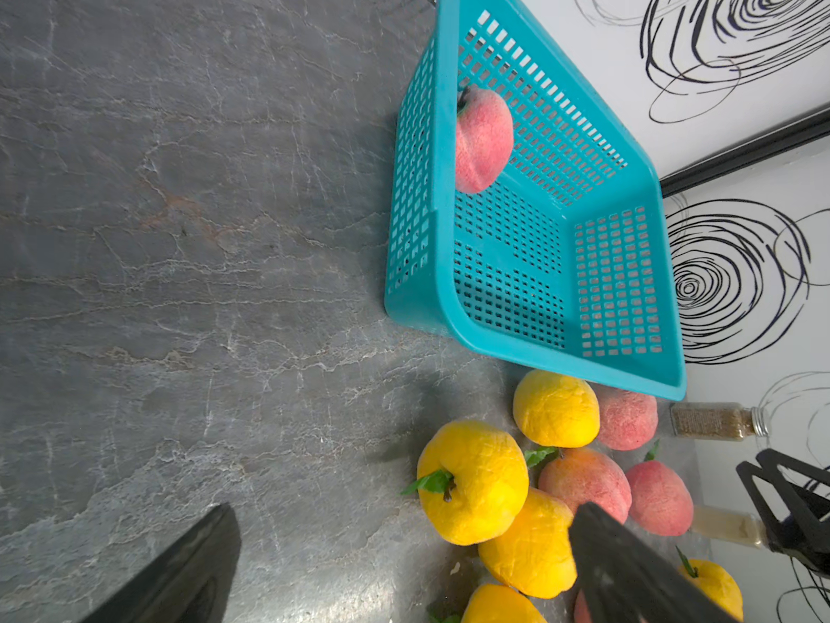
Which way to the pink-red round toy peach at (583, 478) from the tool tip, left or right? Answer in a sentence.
Pretty sure it's right.
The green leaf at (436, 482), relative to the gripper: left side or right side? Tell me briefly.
Hmm, right.
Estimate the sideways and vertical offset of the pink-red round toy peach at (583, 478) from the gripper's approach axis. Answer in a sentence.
Move the gripper 16.4 centimetres to the right and 17.8 centimetres down.
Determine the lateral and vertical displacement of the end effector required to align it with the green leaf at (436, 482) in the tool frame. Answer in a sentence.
The in-plane displacement from the gripper axis to the green leaf at (436, 482) amounts to 2.2 centimetres to the right and 11.0 centimetres down.
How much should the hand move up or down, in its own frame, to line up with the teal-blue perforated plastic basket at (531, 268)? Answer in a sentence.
The gripper should go 4.8 centimetres down.
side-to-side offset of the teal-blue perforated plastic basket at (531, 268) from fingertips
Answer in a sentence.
My estimate is 14.8 centimetres to the right.
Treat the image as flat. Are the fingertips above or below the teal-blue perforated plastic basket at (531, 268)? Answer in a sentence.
In the image, the fingertips are below the teal-blue perforated plastic basket at (531, 268).
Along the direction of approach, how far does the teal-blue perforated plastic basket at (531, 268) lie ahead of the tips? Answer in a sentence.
It's 32.7 centimetres.
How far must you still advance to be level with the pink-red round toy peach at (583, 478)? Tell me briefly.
Around 16.2 centimetres to go.
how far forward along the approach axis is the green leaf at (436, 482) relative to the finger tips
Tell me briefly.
Around 10.2 centimetres forward.
